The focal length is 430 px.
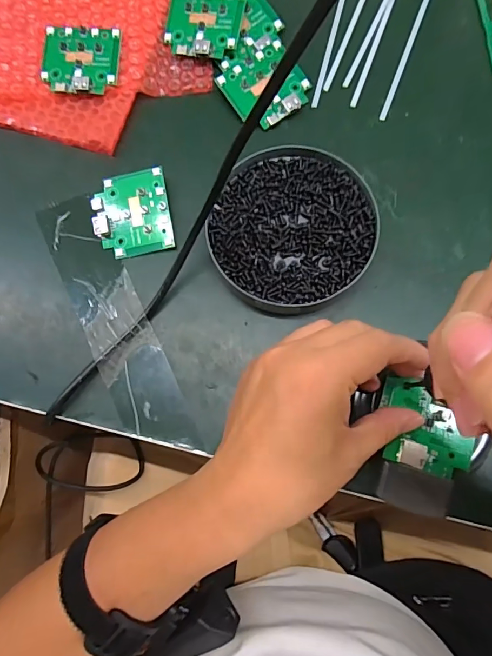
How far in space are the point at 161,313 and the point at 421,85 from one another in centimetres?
26.1

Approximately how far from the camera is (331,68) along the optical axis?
34.6cm

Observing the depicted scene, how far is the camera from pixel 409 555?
1.433ft

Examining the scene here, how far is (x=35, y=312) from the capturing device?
0.306 m

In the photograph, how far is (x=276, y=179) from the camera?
308mm

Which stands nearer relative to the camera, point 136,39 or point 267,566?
point 136,39

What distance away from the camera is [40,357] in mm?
300

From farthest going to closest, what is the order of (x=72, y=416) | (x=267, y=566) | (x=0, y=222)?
(x=267, y=566)
(x=0, y=222)
(x=72, y=416)

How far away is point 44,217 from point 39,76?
0.111m

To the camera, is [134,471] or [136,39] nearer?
[136,39]

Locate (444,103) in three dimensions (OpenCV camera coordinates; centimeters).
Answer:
(14.9, -16.8, 33.8)

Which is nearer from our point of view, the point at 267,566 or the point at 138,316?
the point at 138,316

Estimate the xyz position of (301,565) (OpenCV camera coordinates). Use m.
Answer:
(0.053, 0.228, 0.407)

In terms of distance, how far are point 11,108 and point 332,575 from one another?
477 millimetres

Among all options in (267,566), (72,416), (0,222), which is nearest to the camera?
(72,416)

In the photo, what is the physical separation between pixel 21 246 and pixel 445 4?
378mm

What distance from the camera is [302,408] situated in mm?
210

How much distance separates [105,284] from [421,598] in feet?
1.290

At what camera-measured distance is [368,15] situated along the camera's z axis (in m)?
0.357

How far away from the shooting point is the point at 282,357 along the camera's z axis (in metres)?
0.226

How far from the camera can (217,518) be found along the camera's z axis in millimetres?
215

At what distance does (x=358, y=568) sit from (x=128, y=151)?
43.6 cm

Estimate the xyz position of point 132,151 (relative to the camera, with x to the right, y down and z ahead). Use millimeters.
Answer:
(-87, -134, 335)
